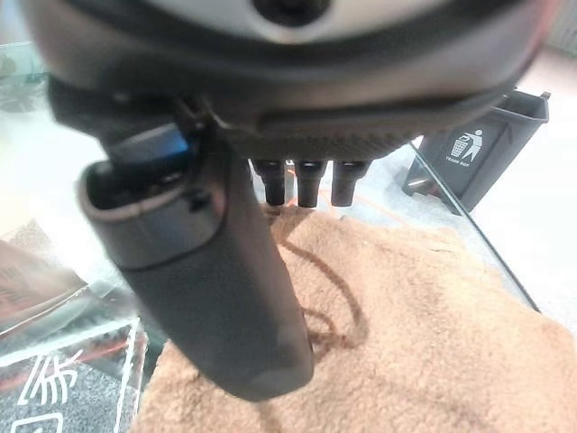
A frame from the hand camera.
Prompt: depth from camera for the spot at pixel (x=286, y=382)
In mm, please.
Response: Somewhere near 106 millimetres.

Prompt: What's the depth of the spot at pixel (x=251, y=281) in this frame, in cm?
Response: Roughly 7.5 centimetres from the viewpoint.

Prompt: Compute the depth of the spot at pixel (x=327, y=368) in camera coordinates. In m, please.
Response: It's about 0.134 metres away.

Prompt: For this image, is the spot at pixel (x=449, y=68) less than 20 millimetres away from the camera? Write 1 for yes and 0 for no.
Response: 0

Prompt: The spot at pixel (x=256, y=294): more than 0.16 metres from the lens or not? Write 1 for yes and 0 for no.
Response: 0

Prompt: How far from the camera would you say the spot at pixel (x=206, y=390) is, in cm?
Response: I'd say 13.2 centimetres.

